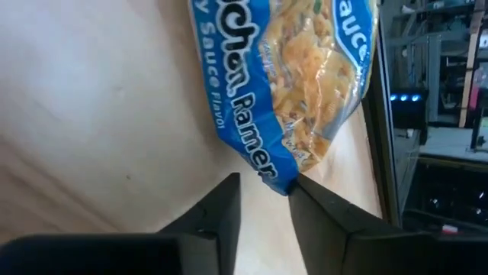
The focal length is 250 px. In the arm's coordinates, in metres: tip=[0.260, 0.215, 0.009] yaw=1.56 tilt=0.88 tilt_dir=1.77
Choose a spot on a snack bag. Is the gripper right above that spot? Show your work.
Snack bag: pixel (285, 49)
Spot straight below the gripper: (268, 183)
Gap right in the image ≈ -0.013 m (as if seen from straight overhead; perspective puts the point's pixel right of the landing spot)
Gap up in the image ≈ 0.054 m
Image right, in the arm's axes = (cos(yaw), sin(yaw)) = (cos(1.56), sin(1.56)) = (0.011, 1.000)
Image up, in the arm's axes = (-sin(yaw), cos(yaw)) = (-1.000, 0.011)
Move = gap right * image right + gap up * image up = -0.013 * (0.011, 1.000) + 0.054 * (-1.000, 0.011) = (-0.054, -0.012) m
Target = tip + move = (0.260, 0.215) + (-0.054, -0.012) = (0.206, 0.203) m
Distance to move = sqrt((-0.054)^2 + (-0.012)^2) = 0.055 m
Lined up (within 0.02 m)? 0.055 >= 0.02, so no
